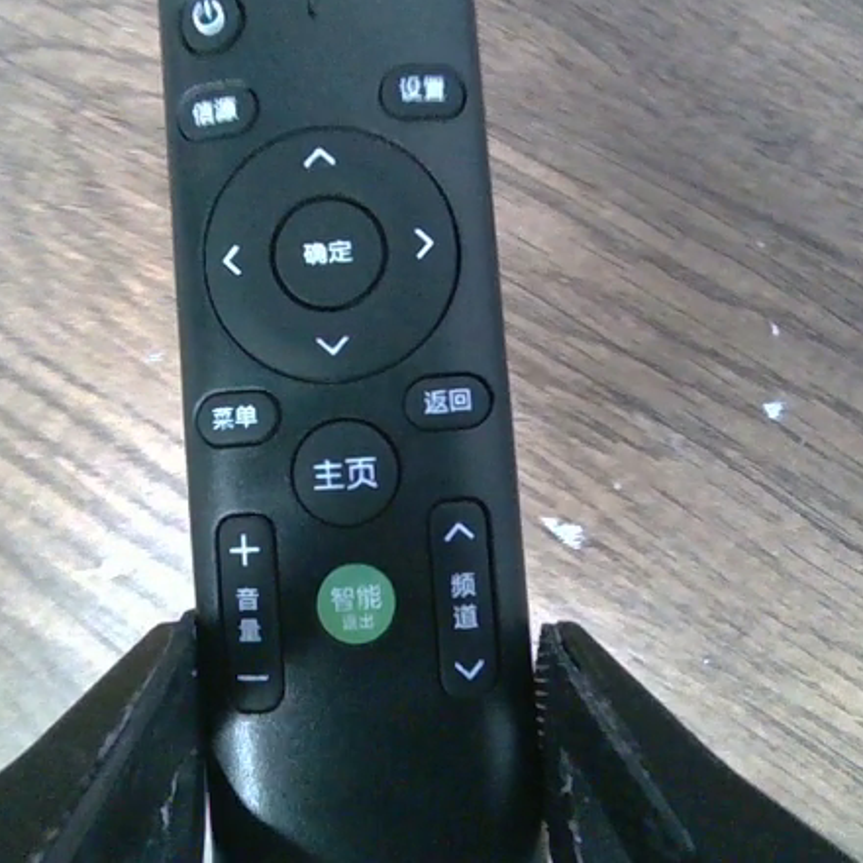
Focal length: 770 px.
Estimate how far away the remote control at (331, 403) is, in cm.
8.6
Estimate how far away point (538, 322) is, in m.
0.17
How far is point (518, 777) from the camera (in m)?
0.08
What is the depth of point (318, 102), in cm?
8.6
